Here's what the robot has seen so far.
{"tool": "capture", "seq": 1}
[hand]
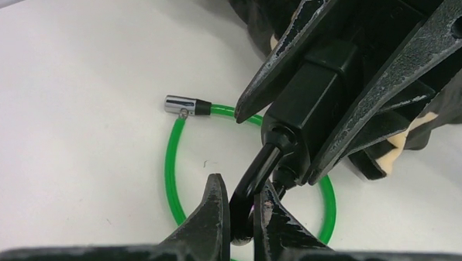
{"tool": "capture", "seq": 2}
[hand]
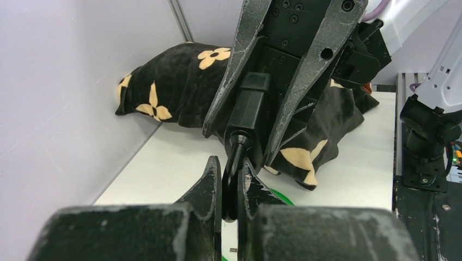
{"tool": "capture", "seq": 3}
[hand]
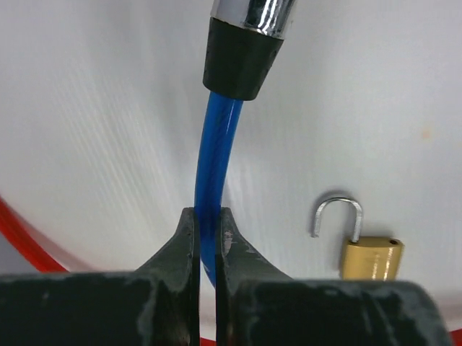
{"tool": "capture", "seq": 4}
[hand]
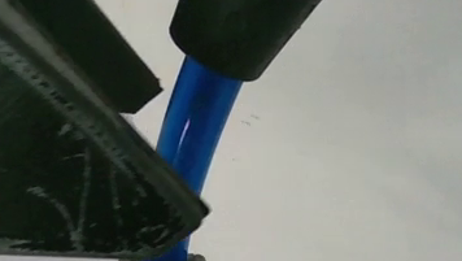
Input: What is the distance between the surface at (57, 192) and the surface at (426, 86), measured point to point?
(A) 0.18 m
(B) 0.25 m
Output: B
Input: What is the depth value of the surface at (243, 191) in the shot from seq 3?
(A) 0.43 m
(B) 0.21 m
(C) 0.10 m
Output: B
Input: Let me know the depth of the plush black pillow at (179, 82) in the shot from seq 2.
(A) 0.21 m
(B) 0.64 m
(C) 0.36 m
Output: B
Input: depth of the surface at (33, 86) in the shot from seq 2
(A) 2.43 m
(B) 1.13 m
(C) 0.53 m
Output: C
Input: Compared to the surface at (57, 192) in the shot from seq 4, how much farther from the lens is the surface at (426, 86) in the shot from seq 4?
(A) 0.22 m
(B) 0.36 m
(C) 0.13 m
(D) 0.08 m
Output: A
